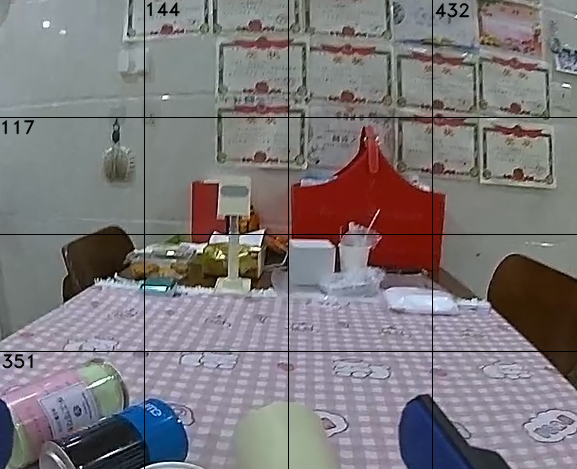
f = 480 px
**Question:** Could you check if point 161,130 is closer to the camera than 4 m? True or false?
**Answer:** true

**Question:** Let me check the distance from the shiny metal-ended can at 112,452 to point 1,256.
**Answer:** 1.50 m

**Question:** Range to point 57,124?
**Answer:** 1.44 m

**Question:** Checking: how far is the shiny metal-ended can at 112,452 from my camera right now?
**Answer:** 0.31 m

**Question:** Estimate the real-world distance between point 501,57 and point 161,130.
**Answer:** 1.10 m

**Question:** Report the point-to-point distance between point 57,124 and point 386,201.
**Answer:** 1.06 m

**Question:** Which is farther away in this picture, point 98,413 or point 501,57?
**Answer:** point 501,57

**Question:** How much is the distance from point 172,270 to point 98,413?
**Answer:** 0.67 m

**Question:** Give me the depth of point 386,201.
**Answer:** 1.24 m

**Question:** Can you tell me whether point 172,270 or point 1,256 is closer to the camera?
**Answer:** point 172,270

